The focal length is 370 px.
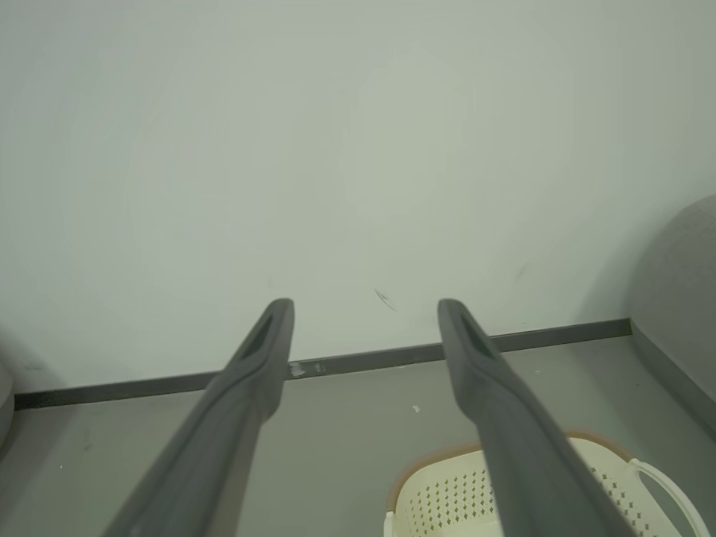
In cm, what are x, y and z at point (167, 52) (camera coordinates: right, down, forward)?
(-24.3, -27.6, 45.6)

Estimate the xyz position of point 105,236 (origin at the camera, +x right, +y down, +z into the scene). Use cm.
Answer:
(-40.5, -5.2, 59.3)

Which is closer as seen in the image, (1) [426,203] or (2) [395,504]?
(2) [395,504]

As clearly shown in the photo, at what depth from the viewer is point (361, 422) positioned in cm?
63.9

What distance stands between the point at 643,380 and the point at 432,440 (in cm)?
40.2

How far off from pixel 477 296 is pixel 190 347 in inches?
22.07

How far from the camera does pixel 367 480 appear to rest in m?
0.552

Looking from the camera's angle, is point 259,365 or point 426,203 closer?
point 259,365

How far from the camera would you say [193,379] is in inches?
29.80

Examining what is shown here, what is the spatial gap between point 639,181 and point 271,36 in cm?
59.1

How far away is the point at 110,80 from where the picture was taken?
0.472 meters

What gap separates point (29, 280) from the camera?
0.633 m

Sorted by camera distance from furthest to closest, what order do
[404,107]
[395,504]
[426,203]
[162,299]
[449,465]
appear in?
[162,299]
[426,203]
[404,107]
[449,465]
[395,504]

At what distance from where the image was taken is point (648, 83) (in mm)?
472

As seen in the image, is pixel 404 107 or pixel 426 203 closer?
pixel 404 107

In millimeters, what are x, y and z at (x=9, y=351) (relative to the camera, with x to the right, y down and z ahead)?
(-686, 165, 717)

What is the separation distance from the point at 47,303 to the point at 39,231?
0.500 feet

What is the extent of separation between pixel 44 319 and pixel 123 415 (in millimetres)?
230

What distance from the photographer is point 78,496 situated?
1.893ft

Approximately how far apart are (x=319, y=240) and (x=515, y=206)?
1.062 feet

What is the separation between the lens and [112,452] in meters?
0.643

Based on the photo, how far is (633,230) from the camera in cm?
60.2

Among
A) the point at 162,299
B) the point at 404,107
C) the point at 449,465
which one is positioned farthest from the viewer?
the point at 162,299
